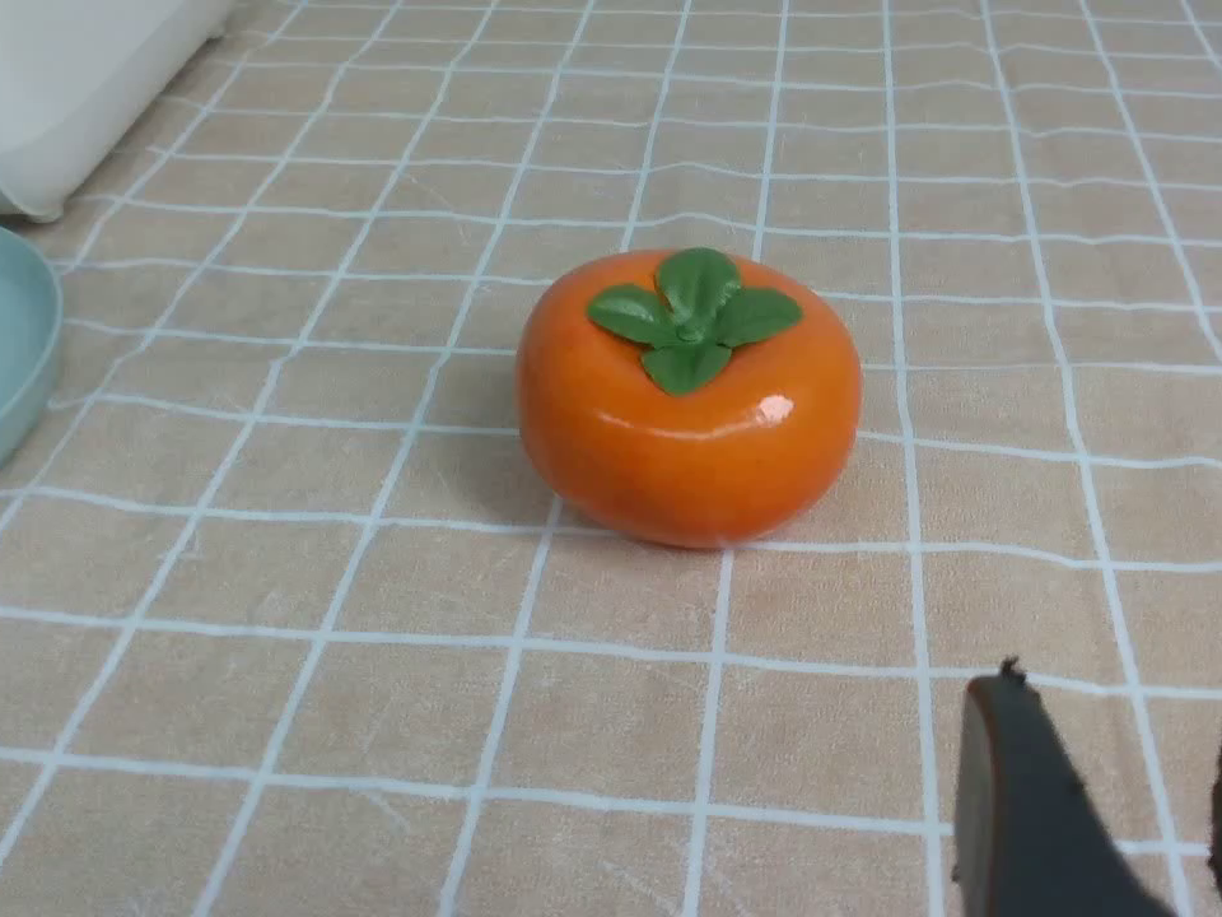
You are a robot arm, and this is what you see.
[request] Looking at the orange persimmon, how wide is it?
[reply] 8.4 centimeters
